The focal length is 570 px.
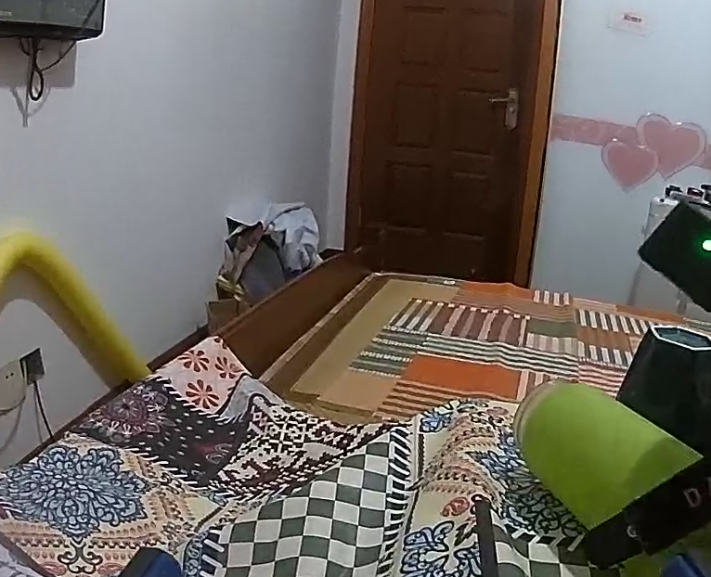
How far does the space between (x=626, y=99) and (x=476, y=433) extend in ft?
6.63

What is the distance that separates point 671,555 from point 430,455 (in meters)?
0.19

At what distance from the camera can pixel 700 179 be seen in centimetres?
189.5

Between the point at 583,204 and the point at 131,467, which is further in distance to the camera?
the point at 583,204

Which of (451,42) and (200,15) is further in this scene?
(451,42)

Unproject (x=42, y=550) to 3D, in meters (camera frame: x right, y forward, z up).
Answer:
(-0.200, 0.287, -0.149)

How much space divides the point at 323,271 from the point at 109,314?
25.35 inches

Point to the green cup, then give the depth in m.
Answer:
(594, 452), 0.238 m

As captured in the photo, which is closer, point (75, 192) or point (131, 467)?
point (131, 467)

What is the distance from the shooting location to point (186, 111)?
1617mm

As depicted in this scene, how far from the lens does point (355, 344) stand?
1.00 m

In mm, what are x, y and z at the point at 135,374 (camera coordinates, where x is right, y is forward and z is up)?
(-579, 1410, -204)

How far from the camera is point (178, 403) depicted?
0.58m

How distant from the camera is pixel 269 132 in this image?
2.21m

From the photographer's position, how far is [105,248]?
4.400 ft

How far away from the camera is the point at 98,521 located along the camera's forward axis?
338mm

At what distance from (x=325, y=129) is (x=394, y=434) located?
2.60 metres

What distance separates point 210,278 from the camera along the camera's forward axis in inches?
75.05
